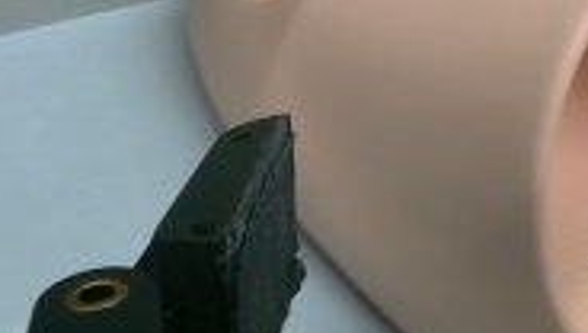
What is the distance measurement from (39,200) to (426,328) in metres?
0.094

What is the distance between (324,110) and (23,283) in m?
0.073

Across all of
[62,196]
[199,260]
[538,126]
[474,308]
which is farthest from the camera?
[62,196]

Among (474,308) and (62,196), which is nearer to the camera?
(474,308)

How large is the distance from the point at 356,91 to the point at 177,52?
83 millimetres

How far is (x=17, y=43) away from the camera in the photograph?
0.671ft

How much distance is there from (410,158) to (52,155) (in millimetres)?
93

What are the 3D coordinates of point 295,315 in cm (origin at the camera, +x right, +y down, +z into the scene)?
(0.1, 3.3, 16.0)

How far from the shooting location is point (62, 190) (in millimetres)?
174

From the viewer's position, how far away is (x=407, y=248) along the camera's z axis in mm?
140

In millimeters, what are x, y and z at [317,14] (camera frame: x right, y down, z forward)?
(6, -35, 156)

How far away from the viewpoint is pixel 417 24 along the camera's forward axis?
0.141 m

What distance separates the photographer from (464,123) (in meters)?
0.128

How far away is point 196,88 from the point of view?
0.667 ft

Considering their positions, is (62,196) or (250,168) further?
(62,196)

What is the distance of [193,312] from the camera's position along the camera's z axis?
7.3 cm

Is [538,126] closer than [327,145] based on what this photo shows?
Yes

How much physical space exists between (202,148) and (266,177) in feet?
0.341

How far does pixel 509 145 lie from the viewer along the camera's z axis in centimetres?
12.1

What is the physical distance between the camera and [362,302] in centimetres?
16.4

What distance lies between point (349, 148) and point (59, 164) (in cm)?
7.5

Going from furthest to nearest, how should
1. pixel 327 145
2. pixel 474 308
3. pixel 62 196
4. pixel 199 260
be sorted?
pixel 62 196, pixel 327 145, pixel 474 308, pixel 199 260

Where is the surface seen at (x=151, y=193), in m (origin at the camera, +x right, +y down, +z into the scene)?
(-0.034, 0.006, 0.177)
